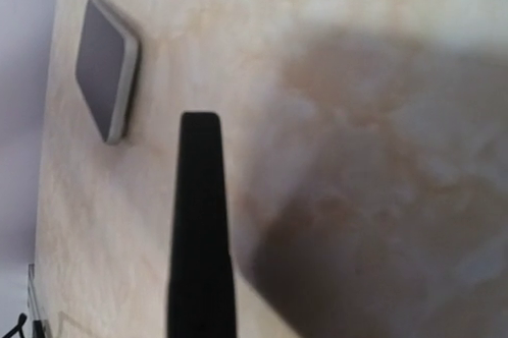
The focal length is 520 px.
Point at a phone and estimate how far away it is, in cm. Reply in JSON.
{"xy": [108, 55], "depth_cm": 32.7}
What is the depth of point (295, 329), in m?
0.164
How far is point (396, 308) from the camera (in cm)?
12.4
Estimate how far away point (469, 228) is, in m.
0.105
